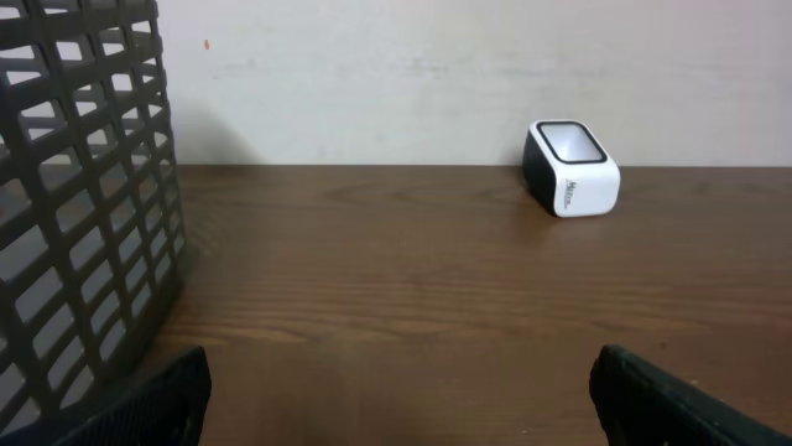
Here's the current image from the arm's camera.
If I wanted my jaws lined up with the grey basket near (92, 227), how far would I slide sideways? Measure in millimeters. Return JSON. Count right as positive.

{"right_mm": -166}

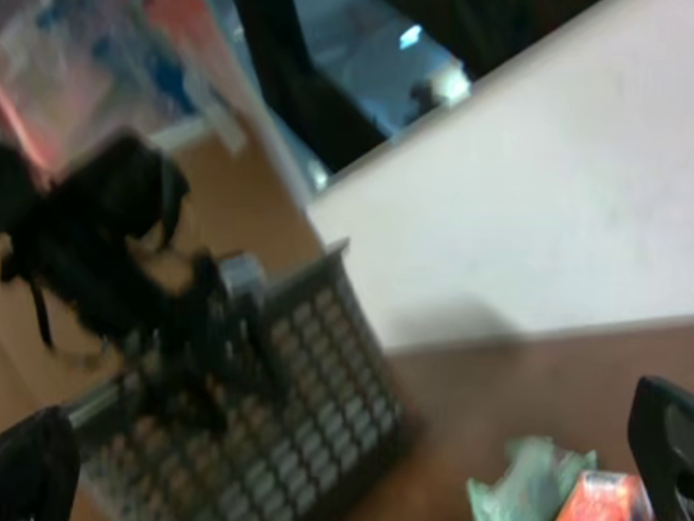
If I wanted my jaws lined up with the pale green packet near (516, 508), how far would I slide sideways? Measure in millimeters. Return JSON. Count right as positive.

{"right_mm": 148}

